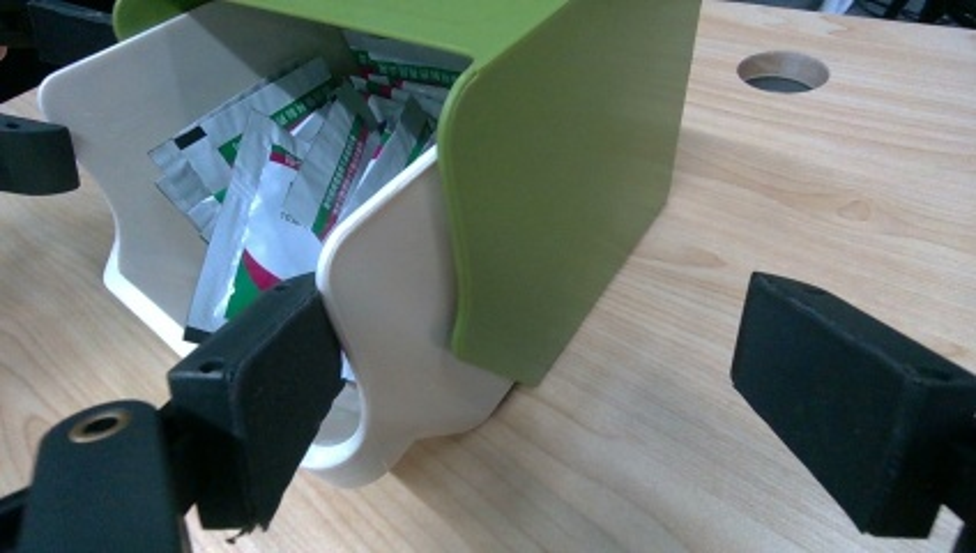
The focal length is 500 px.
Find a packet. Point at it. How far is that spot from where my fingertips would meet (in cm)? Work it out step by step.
Where the fingertips would meet: pixel (526, 314), depth ≈ 11.2 cm
Packet: pixel (194, 155), depth ≈ 17.4 cm
Forward = object depth − fingertip depth = 17.4 − 11.2 = 6.2 cm
Right of the fingertips ≈ -11.1 cm
Down from the fingertips ≈ -5.1 cm
Straight-line distance = √(forward² + right² + down²) = √(6.2² + (-11.1)² + (-5.1)²) = 13.7 cm
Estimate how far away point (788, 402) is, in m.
0.08
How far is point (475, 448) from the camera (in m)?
0.18
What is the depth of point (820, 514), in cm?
14.9
